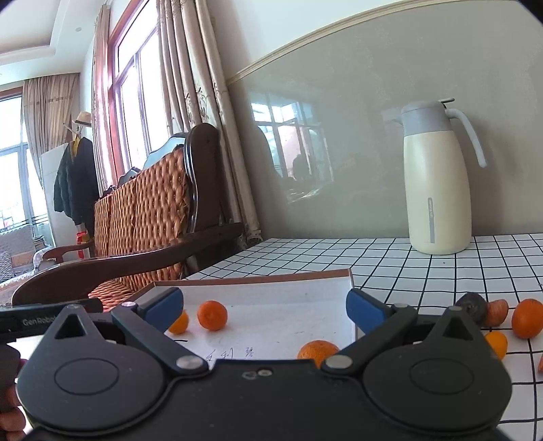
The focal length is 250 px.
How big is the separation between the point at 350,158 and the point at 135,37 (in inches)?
78.79

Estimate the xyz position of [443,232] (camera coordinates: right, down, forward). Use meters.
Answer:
(0.304, 0.003, 0.361)

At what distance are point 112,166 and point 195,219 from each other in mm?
1537

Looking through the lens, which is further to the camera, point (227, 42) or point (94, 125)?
point (94, 125)

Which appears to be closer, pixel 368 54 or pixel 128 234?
pixel 368 54

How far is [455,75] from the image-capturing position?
353mm

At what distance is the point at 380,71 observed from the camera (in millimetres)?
465

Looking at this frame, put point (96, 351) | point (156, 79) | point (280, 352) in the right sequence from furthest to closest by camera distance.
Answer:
point (156, 79), point (280, 352), point (96, 351)

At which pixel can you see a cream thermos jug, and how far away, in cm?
(437, 189), 35.3 cm

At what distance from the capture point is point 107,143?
1684mm

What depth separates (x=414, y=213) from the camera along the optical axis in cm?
40.4

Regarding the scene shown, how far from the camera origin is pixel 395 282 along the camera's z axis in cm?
34.1

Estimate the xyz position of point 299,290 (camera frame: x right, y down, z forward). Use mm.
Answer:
(44, 81, 338)

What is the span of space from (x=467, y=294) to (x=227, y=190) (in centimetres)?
72.2

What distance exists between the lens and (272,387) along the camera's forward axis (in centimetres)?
4.9

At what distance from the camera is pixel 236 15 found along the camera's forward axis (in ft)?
2.237

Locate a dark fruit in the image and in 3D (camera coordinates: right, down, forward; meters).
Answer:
(472, 306), at (0.204, 0.075, 0.182)

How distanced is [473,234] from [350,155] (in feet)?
1.163

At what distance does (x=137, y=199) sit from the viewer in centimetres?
102.4
